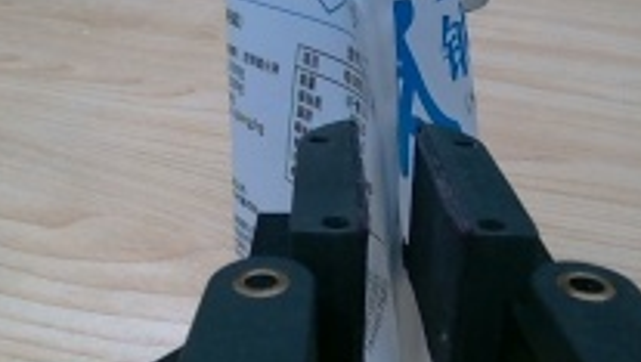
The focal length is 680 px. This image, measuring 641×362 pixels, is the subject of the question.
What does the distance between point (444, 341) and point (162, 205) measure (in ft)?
0.668

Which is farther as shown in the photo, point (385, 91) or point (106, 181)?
point (106, 181)

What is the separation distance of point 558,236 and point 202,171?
0.472ft

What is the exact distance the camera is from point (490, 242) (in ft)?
0.241

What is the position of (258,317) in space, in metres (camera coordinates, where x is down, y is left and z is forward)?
(0.013, 0.006, 0.065)

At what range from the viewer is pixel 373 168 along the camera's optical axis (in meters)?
0.102

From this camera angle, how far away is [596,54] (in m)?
0.347

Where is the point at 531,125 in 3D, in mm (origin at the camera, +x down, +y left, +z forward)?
(-25, -94, 299)

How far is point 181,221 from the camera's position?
260mm

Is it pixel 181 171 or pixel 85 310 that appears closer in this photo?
pixel 85 310

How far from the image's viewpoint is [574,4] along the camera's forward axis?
399mm

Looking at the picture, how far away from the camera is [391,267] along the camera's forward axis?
10.2 cm

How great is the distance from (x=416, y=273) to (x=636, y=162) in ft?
0.701

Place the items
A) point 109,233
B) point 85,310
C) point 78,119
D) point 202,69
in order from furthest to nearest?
point 202,69, point 78,119, point 109,233, point 85,310

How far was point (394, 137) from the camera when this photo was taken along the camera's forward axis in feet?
0.334

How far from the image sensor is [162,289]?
232 mm

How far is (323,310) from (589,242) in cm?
18.8

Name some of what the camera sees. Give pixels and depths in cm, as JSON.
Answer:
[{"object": "blue-and-white paper packet", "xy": [357, 20], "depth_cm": 9.8}]
